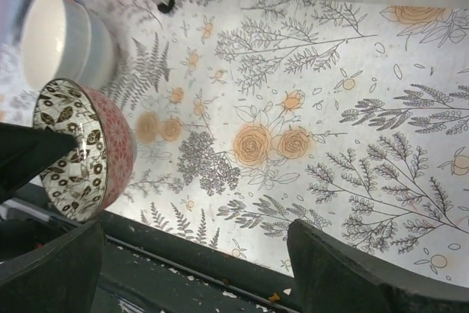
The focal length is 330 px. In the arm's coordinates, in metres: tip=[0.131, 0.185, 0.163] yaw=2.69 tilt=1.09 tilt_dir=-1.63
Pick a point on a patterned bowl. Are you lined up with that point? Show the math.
Patterned bowl: pixel (85, 179)
Going straight down, the gripper lands at: (309, 222)
Offset right in the image ≈ -0.185 m
Offset up in the image ≈ 0.040 m
Image right, in the arm's axes = (cos(yaw), sin(yaw)) = (cos(2.69), sin(2.69)) = (-0.900, 0.436)
Image up, in the arm's axes = (-sin(yaw), cos(yaw)) = (-0.436, -0.900)
Move = offset right × image right + offset up × image up = -0.185 × (-0.900, 0.436) + 0.040 × (-0.436, -0.900) = (0.149, -0.117) m
Goal = tip + move = (0.131, 0.185) + (0.149, -0.117) = (0.280, 0.068) m
Length of the move = √(0.149² + (-0.117)²) = 0.189 m
Lined up (within 0.02 m)? 0.189 ≥ 0.02, so no
